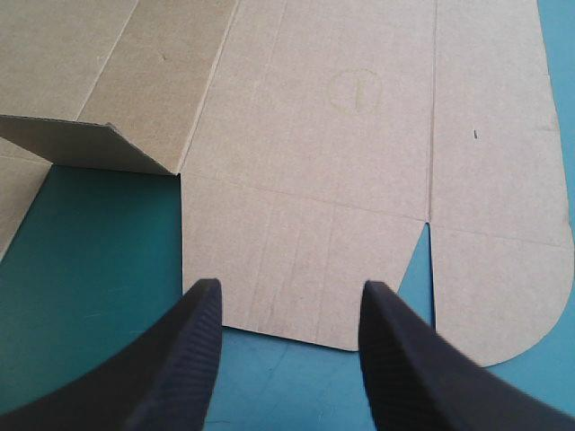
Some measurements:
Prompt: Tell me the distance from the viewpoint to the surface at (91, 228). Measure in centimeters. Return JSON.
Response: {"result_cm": 31.7}

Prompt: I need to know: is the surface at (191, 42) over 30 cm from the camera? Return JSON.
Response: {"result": true}

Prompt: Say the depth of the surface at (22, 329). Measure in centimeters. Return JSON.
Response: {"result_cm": 28.3}

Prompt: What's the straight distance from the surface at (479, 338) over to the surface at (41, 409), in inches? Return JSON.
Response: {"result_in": 10.8}

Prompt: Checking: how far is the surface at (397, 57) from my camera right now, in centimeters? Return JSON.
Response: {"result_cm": 40.2}

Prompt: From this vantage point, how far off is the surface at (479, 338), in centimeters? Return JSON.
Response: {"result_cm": 28.1}

